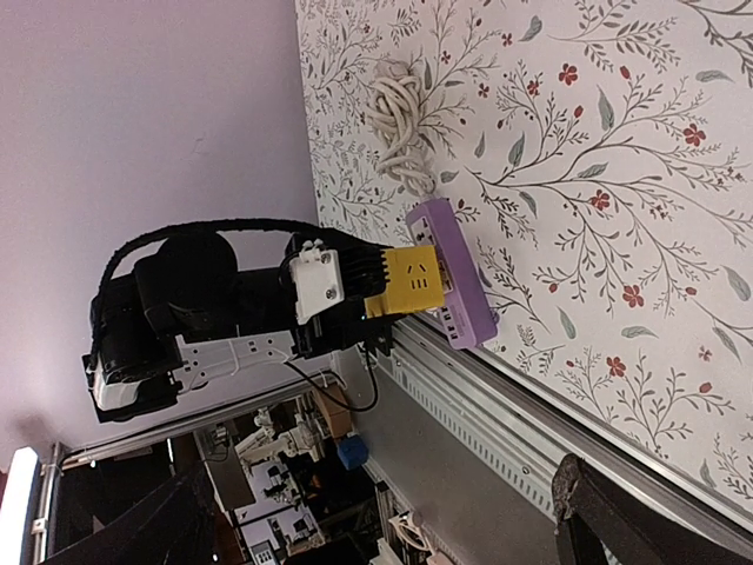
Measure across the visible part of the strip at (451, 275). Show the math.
True size ≈ 15.4 cm
Edges: (423, 203), (479, 345)
Size in pixels = sqrt((479 - 423)^2 + (345 - 203)^2) = 153 px
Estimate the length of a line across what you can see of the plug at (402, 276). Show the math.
True size ≈ 6.1 cm
Edges: (400, 247), (406, 313)
Size in pixels = sqrt((406 - 400)^2 + (313 - 247)^2) = 66 px
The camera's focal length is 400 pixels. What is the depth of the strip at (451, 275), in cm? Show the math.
Depth = focal length * true size / size in pixels = 400 * 15.4 / 153 = 40.3 cm
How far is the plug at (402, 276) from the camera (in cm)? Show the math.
Depth = focal length * true size / size in pixels = 400 * 6.1 / 66 = 37.0 cm
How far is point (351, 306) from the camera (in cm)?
33.3
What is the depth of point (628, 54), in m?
0.198
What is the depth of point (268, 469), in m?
3.607
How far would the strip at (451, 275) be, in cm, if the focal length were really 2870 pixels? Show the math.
Depth = focal length * true size / size in pixels = 2870 * 15.4 / 153 = 288.9 cm
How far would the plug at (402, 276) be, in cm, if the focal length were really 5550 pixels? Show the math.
Depth = focal length * true size / size in pixels = 5550 * 6.1 / 66 = 513.0 cm
